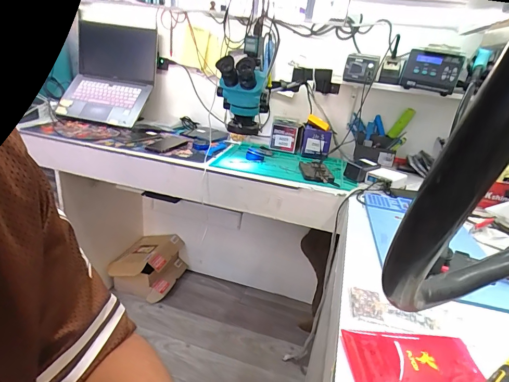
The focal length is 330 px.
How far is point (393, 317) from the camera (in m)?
0.465
